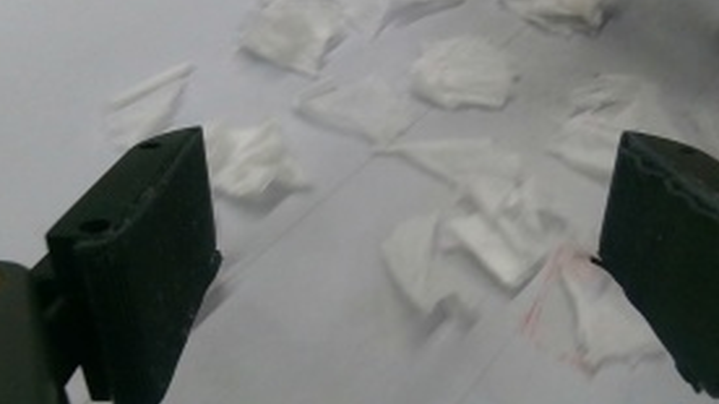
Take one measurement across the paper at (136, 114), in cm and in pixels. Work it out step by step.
Physical size ~ 3.8 cm
Opposite edges: (107, 129), (181, 92)
Size in pixels = sqrt((181 - 107)**2 + (129 - 92)**2) = 83 px
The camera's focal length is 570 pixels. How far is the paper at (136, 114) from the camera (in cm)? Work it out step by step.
Depth = focal length * physical size / size in pixels = 570 * 3.8 / 83 = 26.1 cm
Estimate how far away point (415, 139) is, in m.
0.252
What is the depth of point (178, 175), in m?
0.092
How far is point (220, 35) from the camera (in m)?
0.296
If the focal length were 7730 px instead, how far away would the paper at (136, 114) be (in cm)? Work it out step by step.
Depth = focal length * physical size / size in pixels = 7730 * 3.8 / 83 = 353.9 cm
